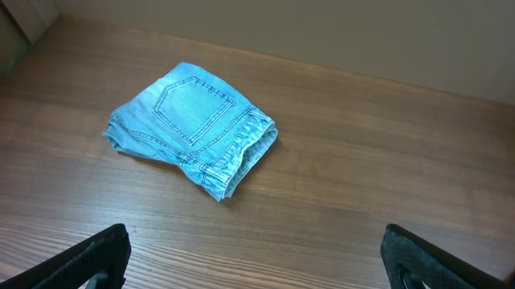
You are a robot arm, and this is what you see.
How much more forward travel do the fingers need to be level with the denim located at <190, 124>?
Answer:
Still 0.39 meters.
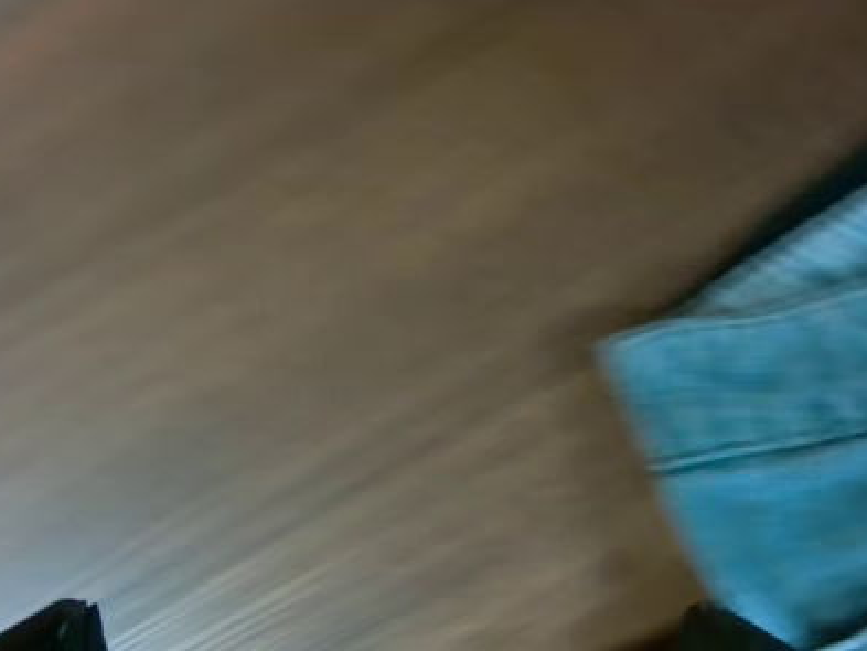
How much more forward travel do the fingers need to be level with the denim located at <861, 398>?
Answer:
Still 0.10 meters.
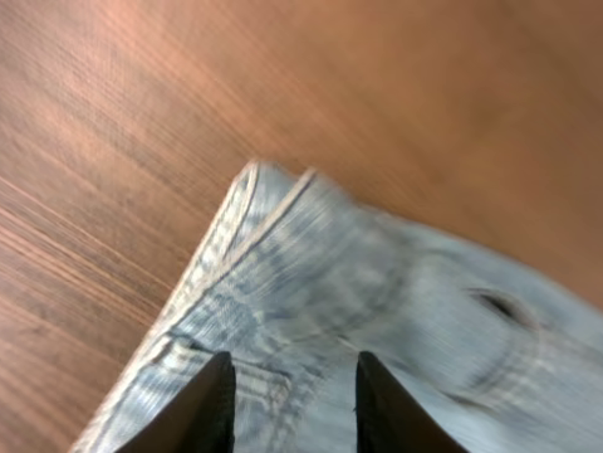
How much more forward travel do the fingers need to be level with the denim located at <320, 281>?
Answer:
Still 0.09 meters.
